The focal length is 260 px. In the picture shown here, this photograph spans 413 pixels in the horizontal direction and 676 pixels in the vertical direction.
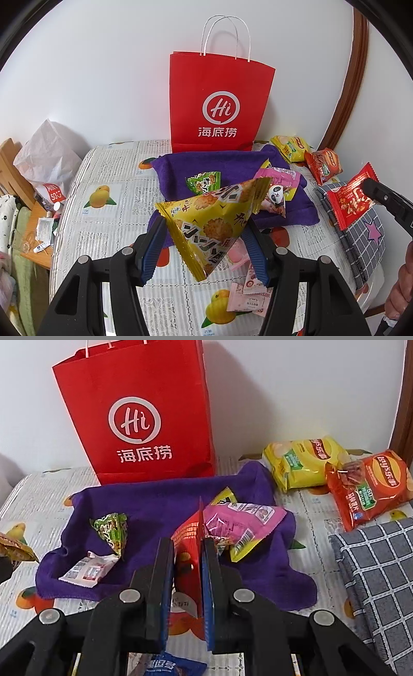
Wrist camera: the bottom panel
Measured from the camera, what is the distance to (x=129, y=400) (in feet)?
1.15

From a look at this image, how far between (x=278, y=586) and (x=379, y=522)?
0.23 meters

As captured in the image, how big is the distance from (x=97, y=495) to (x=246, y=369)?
370 mm

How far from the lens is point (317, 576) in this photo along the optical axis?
33.5 centimetres

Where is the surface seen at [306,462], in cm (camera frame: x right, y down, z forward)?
(18.1, -7.8, 44.0)

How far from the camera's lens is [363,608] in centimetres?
26.6

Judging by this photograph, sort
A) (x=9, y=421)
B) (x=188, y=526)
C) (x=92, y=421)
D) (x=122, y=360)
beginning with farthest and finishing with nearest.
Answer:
(x=9, y=421) > (x=92, y=421) > (x=122, y=360) > (x=188, y=526)

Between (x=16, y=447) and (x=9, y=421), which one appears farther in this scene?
(x=16, y=447)

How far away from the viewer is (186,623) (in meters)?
0.31

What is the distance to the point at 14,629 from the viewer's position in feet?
0.94

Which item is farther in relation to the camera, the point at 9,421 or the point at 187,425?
the point at 9,421

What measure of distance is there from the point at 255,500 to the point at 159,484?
6.60 inches

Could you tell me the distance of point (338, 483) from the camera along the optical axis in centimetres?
39.5

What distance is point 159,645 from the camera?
70mm

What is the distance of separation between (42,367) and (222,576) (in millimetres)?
565

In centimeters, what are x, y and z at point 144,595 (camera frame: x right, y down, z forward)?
(-2.0, 3.0, 8.2)

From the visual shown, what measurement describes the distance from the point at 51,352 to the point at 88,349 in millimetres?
100

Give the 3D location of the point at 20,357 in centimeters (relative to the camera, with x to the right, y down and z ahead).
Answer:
(-39.9, -31.5, 38.0)

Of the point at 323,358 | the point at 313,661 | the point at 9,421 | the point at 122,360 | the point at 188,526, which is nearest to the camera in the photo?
the point at 313,661

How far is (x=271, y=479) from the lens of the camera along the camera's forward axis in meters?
0.47

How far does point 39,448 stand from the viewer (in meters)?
0.55

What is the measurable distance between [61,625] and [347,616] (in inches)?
13.20

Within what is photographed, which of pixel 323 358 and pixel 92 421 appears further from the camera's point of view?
pixel 323 358
